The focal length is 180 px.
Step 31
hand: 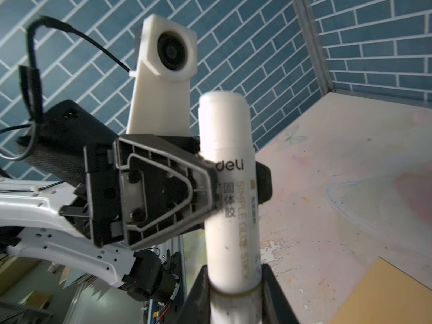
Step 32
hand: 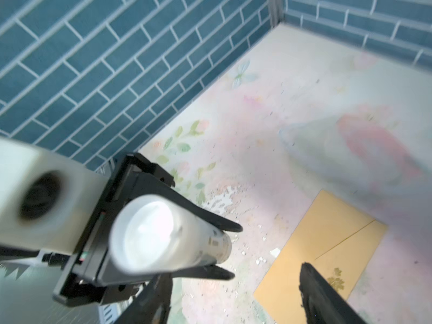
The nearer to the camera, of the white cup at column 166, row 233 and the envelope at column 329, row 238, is the white cup.
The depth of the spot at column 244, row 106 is 20 in.
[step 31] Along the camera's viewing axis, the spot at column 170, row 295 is 18 in out.
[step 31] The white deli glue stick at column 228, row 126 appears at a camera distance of 3 in.
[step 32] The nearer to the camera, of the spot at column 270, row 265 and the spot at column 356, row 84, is the spot at column 270, row 265.
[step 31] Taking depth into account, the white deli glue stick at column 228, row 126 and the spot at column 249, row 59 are 24 in apart.
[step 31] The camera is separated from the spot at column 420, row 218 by 10 in.
